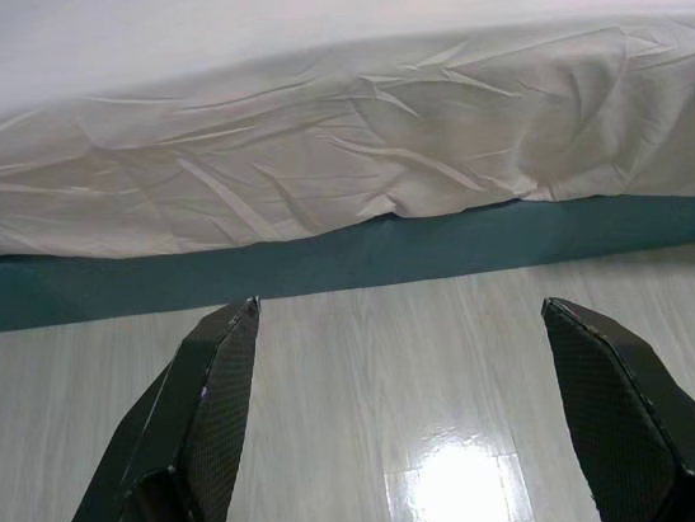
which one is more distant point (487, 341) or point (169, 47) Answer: Point (487, 341), I'd say.
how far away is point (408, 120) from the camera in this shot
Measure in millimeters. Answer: Maybe 501 mm.
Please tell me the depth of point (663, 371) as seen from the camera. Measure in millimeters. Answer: It's 79 mm away.
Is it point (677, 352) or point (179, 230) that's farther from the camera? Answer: Point (677, 352) is deeper.
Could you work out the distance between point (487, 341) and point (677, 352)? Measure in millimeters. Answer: 293 mm or so.
